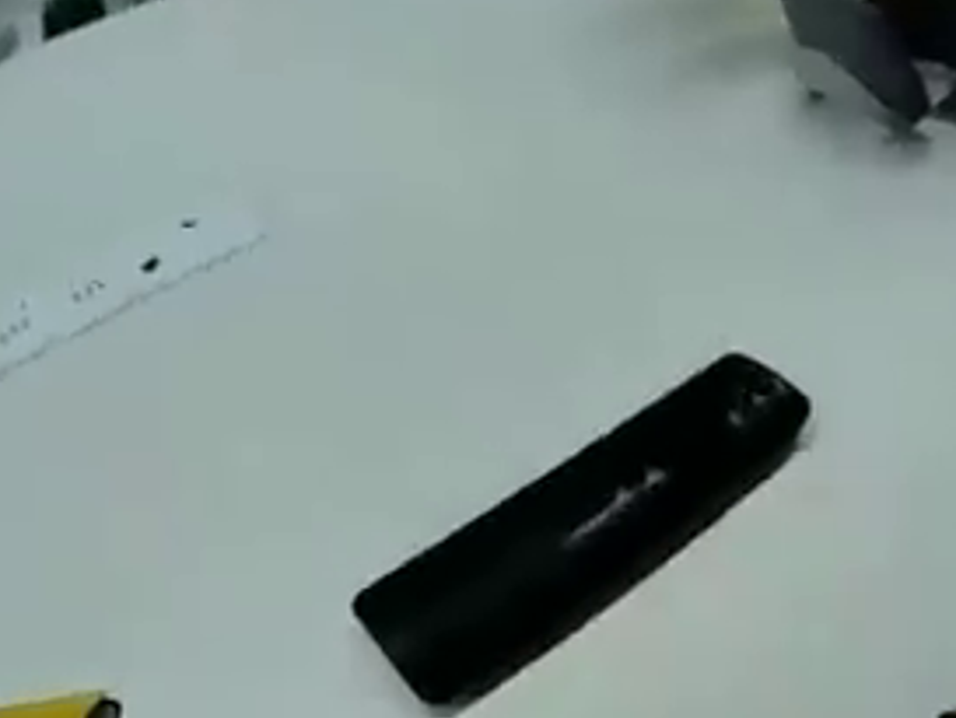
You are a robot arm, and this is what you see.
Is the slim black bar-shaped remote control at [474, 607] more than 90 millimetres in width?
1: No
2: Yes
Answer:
1: No
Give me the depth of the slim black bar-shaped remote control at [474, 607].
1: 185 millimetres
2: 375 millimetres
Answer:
1: 185 millimetres
